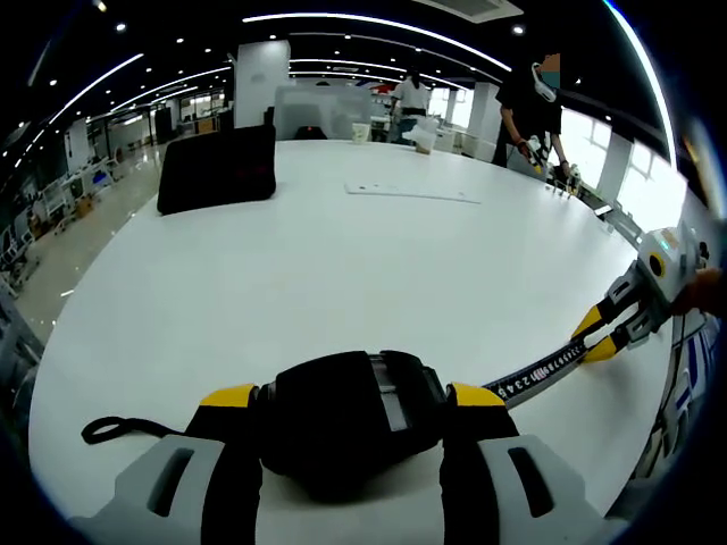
Measure how far pixel (315, 241) and the tape measure at (347, 426) are from each other. Use millimetres.
Answer:
Approximately 250 mm.
distance camera the tape measure at (347, 426)
Use millimetres.
Answer:
I'd estimate 68 mm.
How far would I have to move to get from pixel (278, 477) to pixel (460, 107) in a straight line, in millimetres?
Answer:
Looks like 7144 mm.
distance camera pixel (460, 107)
Use millimetres.
Answer:
Depth: 4768 mm.
Kindly provide the distance between pixel (495, 172) and pixel (484, 301). Use millimetres.
Answer:
Approximately 993 mm.
Who's closer to the camera, pixel (282, 275) or pixel (495, 172)?
Answer:
Pixel (282, 275) is closer to the camera.
How far is pixel (315, 241) from me, looking through this camera, in millimetres?
Answer:
The camera is 294 mm from pixel (315, 241).
